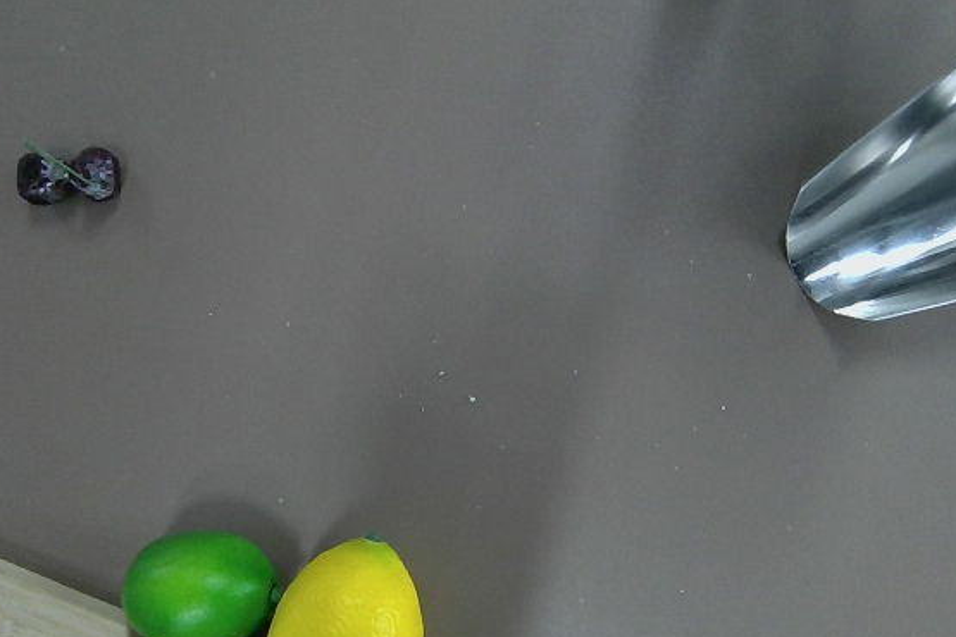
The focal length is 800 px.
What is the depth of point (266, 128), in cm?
40.8
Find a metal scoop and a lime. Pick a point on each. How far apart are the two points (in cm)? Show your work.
Metal scoop: pixel (927, 216), depth ≈ 34.8 cm
Lime: pixel (198, 589), depth ≈ 35.1 cm
Gap across the image ≈ 35.9 cm
Depth gap = 35.1 − 34.8 = 0.3 cm
Straight-line distance = √(gap across the image² + depth gap²) = √(35.9² + 0.3²) = 35.9 cm
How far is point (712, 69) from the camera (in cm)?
38.2
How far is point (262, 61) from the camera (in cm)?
41.1
